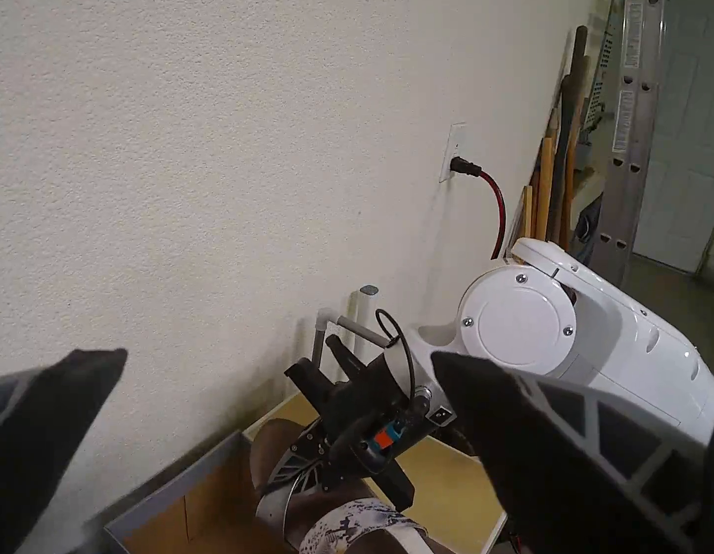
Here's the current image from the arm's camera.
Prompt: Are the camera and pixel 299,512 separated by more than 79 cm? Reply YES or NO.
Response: NO

